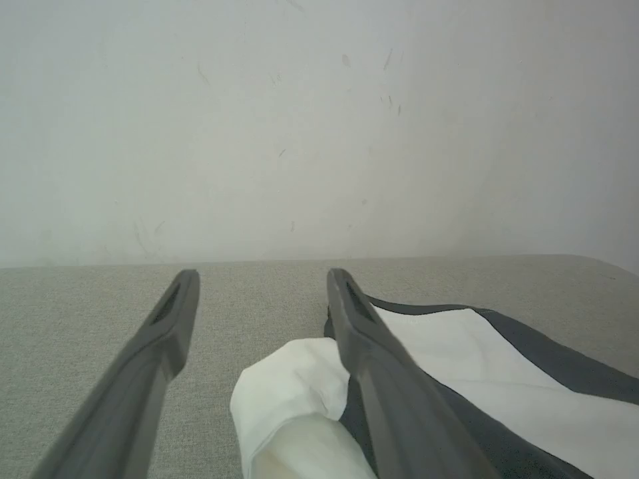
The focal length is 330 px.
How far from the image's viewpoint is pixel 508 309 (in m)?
0.39

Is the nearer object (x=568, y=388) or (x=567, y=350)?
(x=568, y=388)

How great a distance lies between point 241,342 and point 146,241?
0.34 m

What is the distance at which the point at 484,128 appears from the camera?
0.59 m

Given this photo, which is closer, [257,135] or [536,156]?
[257,135]

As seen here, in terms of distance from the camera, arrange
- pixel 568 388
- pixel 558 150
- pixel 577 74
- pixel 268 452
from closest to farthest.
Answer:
pixel 268 452
pixel 568 388
pixel 577 74
pixel 558 150

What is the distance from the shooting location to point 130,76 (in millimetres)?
401

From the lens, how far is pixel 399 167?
0.58 m

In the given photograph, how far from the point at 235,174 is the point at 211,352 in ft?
1.02

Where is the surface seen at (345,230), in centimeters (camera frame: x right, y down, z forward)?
(4.4, -1.6, 61.7)

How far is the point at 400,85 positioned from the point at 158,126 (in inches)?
14.42

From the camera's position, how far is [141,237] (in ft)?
1.70

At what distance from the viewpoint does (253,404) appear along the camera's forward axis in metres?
0.19

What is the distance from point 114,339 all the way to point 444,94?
0.56m

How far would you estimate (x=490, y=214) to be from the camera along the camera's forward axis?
690 mm

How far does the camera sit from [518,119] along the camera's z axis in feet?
1.96

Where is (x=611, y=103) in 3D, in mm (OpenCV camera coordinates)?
(530, -248, 634)

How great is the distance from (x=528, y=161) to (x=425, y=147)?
8.72 inches

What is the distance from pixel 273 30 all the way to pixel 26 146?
0.38 meters

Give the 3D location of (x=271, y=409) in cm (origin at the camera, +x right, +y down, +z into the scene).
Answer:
(-2.7, 9.5, 18.3)

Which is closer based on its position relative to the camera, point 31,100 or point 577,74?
point 31,100

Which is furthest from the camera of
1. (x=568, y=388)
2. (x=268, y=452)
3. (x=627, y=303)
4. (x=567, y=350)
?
(x=627, y=303)

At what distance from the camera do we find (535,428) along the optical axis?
25.0 cm
